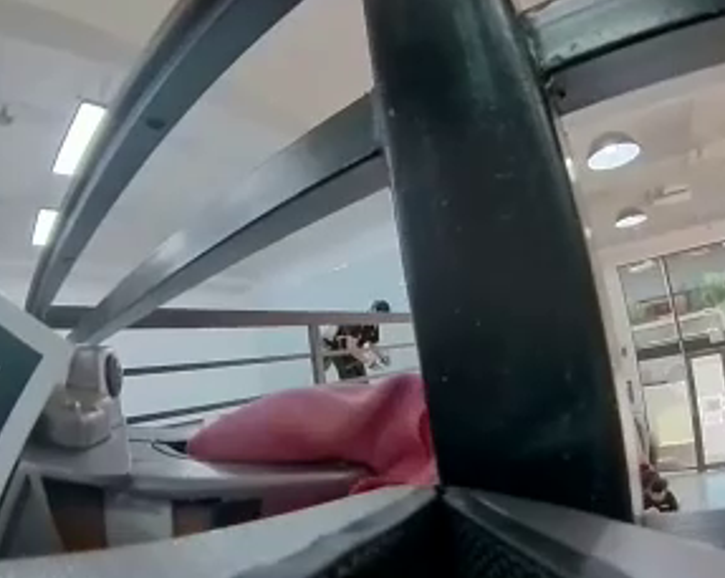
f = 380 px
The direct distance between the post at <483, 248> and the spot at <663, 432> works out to 775 cm.
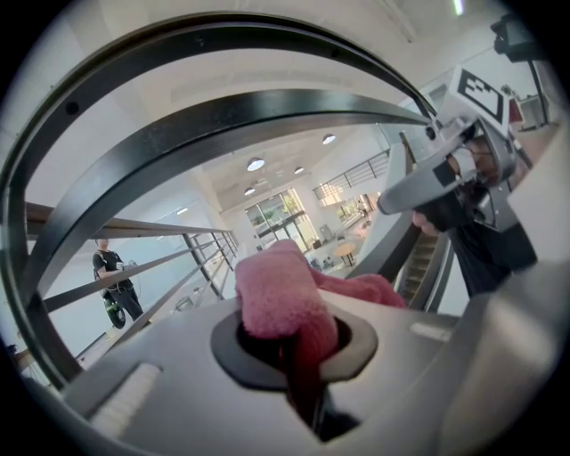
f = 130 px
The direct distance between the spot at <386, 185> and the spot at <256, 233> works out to 608 cm.
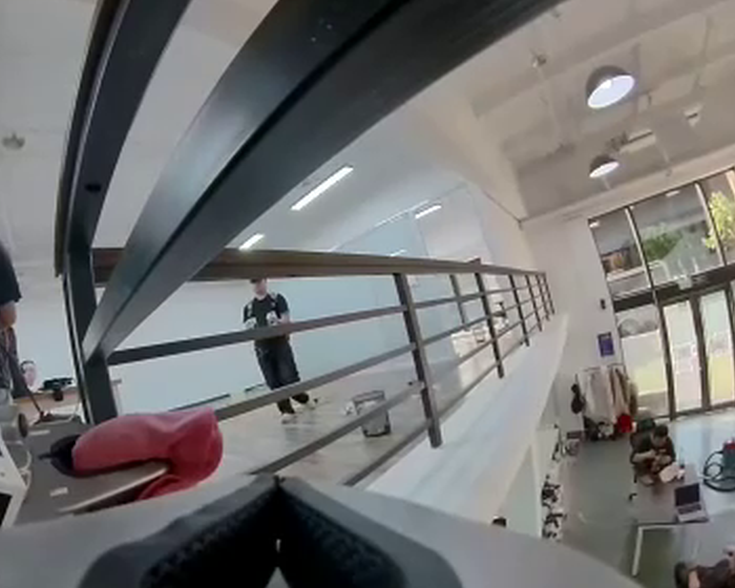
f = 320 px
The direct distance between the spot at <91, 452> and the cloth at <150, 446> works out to 4 cm.
